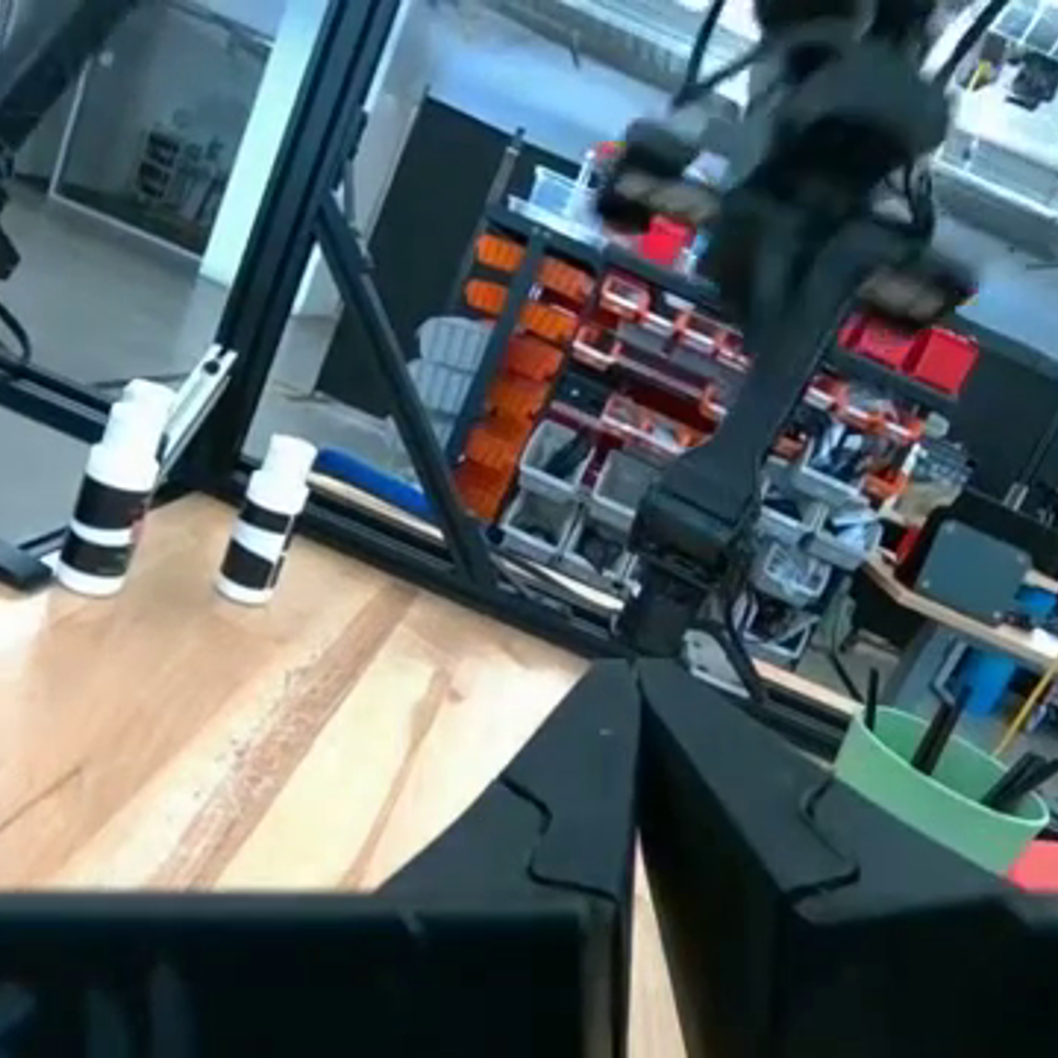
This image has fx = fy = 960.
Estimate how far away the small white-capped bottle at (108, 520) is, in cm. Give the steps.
Actual size ≈ 11.8 cm
Endpoints: (86, 595), (149, 383)
Size in pixels = √((149 − 86)² + (595 − 383)²) = 221 px
Depth = focal length × actual size / size in pixels = 960 × 11.8 / 221 = 51.3 cm
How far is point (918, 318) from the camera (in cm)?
47.1
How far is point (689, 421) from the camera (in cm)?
236.8
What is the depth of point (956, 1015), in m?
0.039
